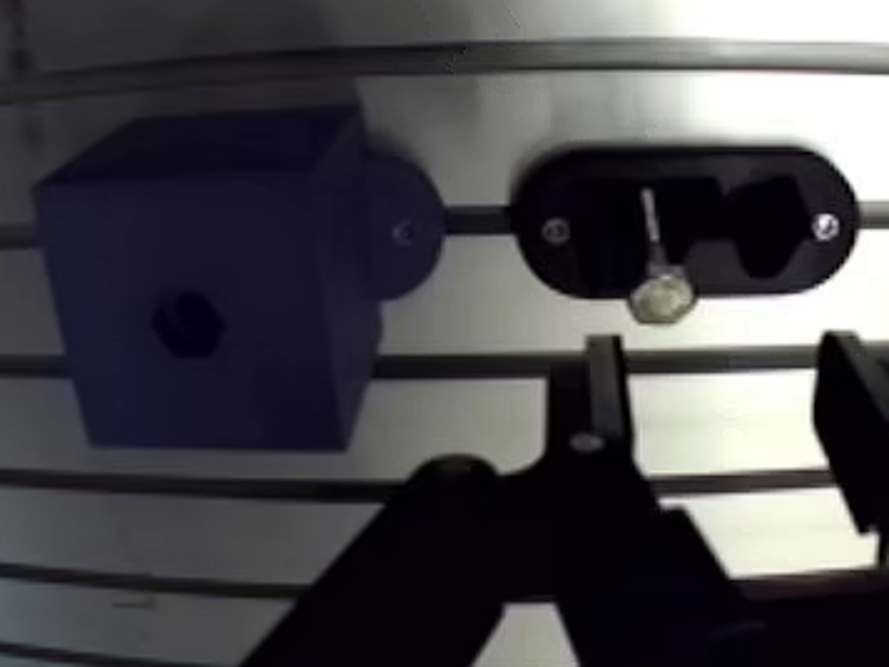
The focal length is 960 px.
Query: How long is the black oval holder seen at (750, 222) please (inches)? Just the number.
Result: 4.1
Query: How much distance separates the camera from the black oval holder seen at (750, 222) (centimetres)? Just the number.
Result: 25.6
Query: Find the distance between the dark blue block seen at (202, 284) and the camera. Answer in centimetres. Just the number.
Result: 21.9
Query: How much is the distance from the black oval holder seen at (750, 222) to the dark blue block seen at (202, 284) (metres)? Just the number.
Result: 0.143
